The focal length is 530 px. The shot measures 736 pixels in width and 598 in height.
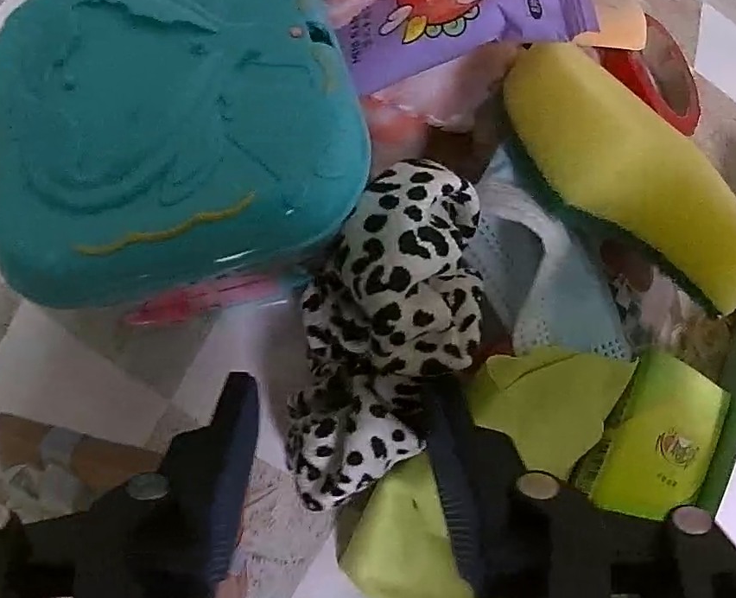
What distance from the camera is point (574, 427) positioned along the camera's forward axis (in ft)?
0.49

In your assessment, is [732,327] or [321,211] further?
[732,327]

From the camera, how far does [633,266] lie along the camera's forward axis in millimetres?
191

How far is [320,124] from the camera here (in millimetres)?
95

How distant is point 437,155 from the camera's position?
0.18 meters

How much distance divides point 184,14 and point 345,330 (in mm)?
85

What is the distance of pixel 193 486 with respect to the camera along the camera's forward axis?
82mm

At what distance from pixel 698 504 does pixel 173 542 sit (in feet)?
0.56

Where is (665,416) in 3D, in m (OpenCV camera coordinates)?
(0.100, 0.041, 0.156)

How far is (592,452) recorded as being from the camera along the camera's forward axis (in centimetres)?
15.9

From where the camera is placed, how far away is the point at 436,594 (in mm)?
148

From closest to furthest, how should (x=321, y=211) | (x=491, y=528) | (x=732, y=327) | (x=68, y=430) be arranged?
1. (x=491, y=528)
2. (x=321, y=211)
3. (x=68, y=430)
4. (x=732, y=327)

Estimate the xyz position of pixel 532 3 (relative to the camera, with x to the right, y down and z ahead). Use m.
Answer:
(0.049, -0.083, 0.129)

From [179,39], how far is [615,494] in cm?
17.4

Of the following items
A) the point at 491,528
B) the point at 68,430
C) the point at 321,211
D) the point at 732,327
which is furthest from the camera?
the point at 732,327

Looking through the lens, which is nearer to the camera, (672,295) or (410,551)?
(410,551)

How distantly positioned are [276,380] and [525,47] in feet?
0.44

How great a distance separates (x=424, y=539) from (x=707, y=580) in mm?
94

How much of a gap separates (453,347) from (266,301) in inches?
3.11

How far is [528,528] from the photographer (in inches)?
2.97

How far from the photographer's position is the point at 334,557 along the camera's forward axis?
16.1 centimetres

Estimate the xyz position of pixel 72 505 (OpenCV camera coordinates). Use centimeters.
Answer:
(-9.9, 7.3, 15.2)

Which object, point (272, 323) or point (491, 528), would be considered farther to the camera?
point (272, 323)
